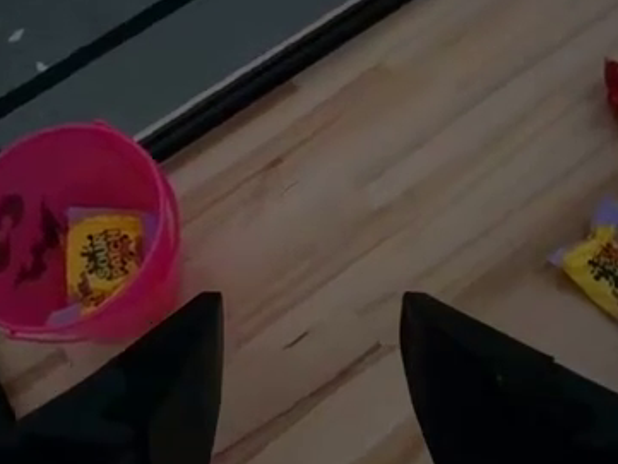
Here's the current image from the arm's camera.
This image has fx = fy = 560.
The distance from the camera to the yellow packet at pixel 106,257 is 0.413 m.
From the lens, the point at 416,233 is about 0.455 m away.
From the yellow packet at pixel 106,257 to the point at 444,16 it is 0.388 m.
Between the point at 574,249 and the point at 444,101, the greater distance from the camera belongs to the point at 444,101.
